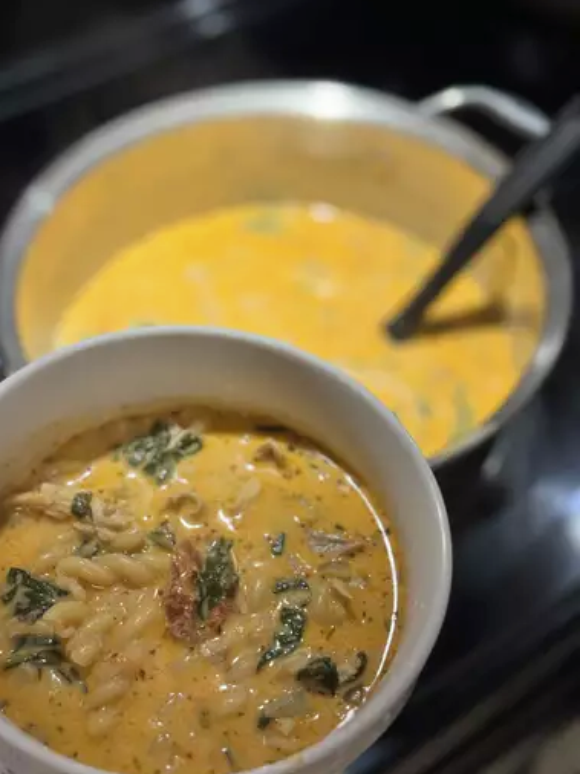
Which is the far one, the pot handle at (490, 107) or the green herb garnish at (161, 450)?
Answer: The more distant is the pot handle.
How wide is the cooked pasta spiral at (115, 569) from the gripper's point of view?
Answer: I'd put it at 0.9 centimetres.
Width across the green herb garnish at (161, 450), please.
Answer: That'd be about 2.6 centimetres.
